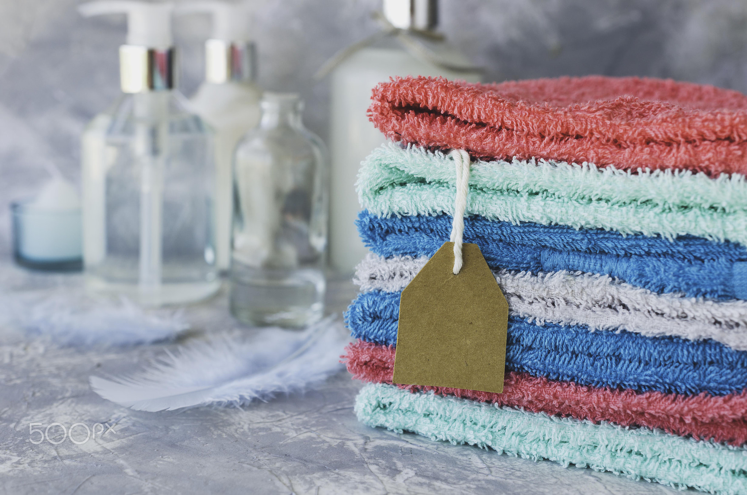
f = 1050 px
The estimated length of the white feather at (231, 370) is 11.6 centimeters.
The physical width of the white string on tag at (459, 203) comes out to 0.4 centimeters.
Edge to edge, the brown paper tag at (452, 325) spans 4.1 centimeters.
The clear glass bottle at (279, 218) has a width of 4.9 centimeters.
In real life, the clear glass bottle at (279, 218) is about 12.1 centimeters long.
